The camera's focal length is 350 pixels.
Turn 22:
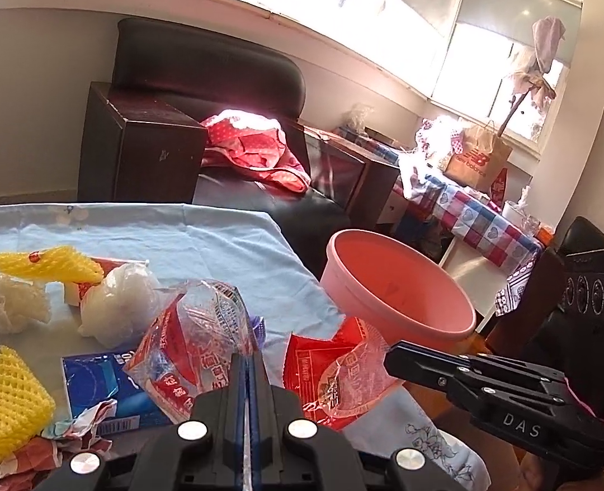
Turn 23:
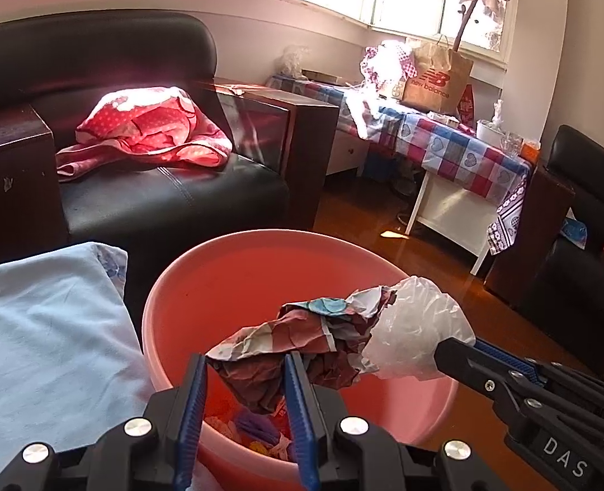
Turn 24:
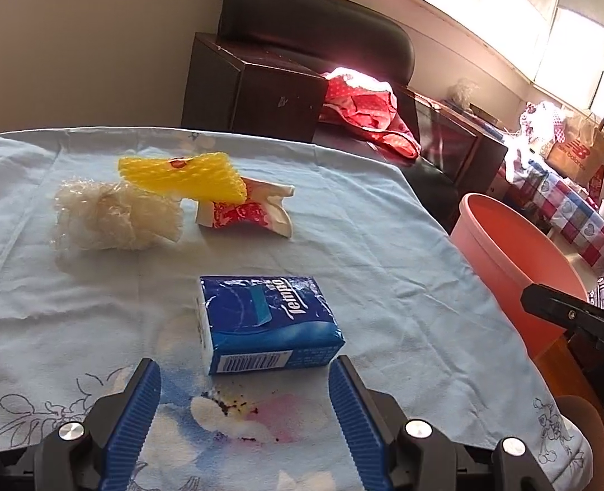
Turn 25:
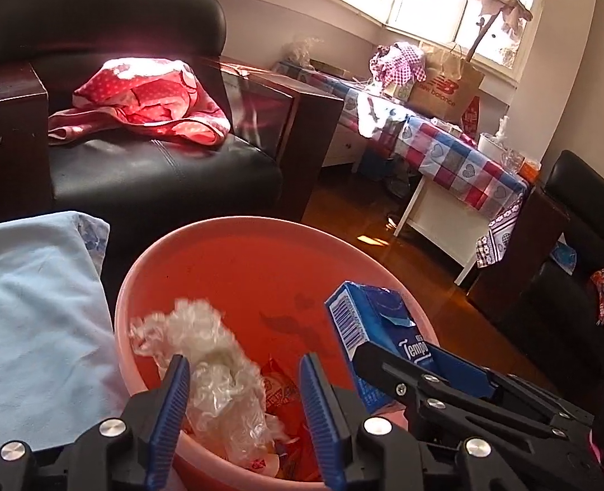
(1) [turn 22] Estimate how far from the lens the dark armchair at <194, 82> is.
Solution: 108.4 cm
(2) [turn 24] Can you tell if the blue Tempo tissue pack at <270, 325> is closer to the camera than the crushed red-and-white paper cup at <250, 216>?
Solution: yes
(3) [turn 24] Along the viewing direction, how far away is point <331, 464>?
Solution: 14.7 cm
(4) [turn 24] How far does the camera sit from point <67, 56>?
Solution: 87.3 cm
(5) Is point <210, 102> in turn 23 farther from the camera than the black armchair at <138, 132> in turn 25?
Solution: yes
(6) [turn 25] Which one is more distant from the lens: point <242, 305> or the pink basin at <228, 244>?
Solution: point <242, 305>
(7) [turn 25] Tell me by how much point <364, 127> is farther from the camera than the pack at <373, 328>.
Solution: 128.2 cm
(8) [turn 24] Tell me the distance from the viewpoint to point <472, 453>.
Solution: 7.2 cm
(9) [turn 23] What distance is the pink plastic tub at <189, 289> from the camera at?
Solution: 25.8 cm
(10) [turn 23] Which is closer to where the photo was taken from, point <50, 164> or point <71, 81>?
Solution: point <50, 164>
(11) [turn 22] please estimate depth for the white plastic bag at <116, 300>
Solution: 21.0 cm
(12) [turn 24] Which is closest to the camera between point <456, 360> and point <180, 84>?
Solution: point <456, 360>
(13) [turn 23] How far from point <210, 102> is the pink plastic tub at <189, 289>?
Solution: 90.4 cm
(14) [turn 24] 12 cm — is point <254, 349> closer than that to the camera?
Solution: no
